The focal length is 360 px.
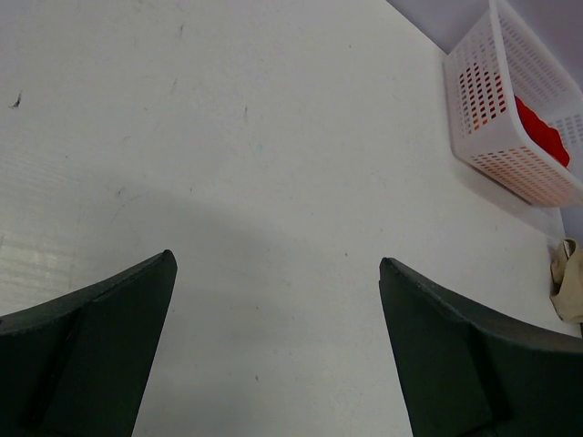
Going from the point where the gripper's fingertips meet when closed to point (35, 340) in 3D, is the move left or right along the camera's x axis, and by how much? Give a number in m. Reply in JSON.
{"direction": "left", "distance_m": 0.044}

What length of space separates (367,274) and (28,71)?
317 millimetres

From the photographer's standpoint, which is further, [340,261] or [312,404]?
[340,261]

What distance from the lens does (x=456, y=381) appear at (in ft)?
0.263

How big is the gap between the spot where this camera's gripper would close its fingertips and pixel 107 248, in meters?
0.136

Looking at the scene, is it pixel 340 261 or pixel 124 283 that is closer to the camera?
pixel 124 283

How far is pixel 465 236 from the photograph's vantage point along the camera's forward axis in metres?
0.489

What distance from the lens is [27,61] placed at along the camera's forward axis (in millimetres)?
229

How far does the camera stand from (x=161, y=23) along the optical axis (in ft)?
0.970

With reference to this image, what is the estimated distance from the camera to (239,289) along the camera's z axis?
272 millimetres

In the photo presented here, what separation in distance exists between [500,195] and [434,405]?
59.2 centimetres

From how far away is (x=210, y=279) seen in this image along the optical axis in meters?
0.262

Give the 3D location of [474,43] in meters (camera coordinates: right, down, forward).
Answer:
(0.275, -0.265, 0.526)

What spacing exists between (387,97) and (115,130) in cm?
34.5

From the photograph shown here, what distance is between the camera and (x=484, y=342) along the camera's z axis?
0.227 feet

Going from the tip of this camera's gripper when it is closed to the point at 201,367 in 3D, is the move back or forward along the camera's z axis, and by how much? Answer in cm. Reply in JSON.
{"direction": "forward", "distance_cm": 9.2}

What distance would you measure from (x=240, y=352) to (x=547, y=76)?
0.722 meters

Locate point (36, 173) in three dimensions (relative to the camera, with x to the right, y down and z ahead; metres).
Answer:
(-0.155, -0.029, 0.215)

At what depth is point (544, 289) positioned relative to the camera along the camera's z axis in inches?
23.31

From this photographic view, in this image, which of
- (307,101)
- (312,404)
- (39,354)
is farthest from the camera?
(307,101)

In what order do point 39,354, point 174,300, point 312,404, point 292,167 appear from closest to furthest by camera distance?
point 39,354 → point 174,300 → point 312,404 → point 292,167

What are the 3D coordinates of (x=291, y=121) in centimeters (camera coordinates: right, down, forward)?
(0.2, -9.8, 35.3)

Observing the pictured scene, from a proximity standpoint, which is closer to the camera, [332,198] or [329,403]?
[329,403]

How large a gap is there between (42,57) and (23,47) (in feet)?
0.035

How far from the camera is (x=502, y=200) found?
1.926 feet

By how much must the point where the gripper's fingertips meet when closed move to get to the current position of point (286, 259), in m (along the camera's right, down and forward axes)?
(0.003, 0.015, 0.156)
